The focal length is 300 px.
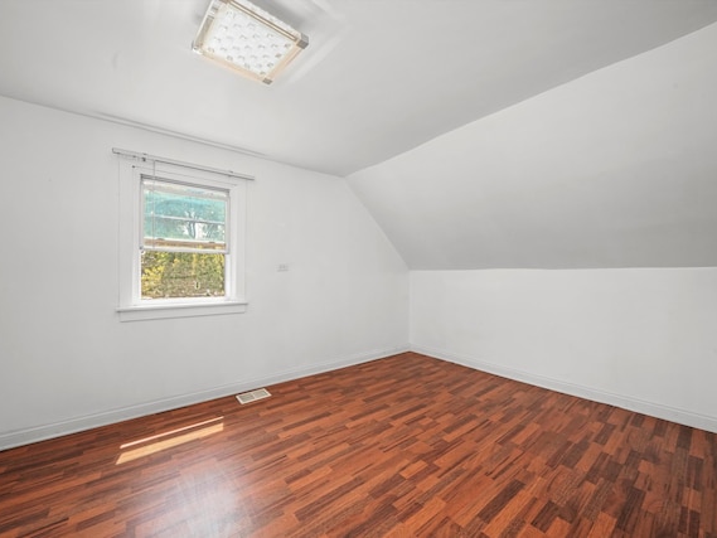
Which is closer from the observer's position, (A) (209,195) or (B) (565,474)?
(B) (565,474)

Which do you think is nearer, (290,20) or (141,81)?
(290,20)

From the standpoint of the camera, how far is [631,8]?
146 centimetres

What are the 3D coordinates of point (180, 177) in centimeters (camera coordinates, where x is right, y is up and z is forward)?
(-172, 89, 289)

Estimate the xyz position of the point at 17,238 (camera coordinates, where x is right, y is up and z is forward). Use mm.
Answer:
(-2559, 225, 2223)

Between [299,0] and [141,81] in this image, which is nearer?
[299,0]

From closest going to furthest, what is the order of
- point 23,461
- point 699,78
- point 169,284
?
point 699,78 → point 23,461 → point 169,284

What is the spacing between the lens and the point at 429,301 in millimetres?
4755

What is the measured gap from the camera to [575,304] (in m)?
3.32

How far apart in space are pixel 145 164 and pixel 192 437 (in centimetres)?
239

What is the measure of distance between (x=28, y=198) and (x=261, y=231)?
1.82 m

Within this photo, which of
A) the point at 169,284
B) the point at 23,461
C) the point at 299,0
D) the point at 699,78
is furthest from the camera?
the point at 169,284

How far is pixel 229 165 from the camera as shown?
124 inches

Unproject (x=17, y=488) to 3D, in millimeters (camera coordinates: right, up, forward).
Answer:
(-2068, -1328, 1796)

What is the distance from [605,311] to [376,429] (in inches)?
103

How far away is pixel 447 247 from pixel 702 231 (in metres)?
2.26

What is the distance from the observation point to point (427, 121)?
101 inches

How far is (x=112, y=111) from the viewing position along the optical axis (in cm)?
240

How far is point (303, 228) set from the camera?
3747mm

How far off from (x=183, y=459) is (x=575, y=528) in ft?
7.88

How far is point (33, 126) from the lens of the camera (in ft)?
7.47

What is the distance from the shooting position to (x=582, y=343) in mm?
3236

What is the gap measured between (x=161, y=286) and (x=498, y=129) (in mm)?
3371
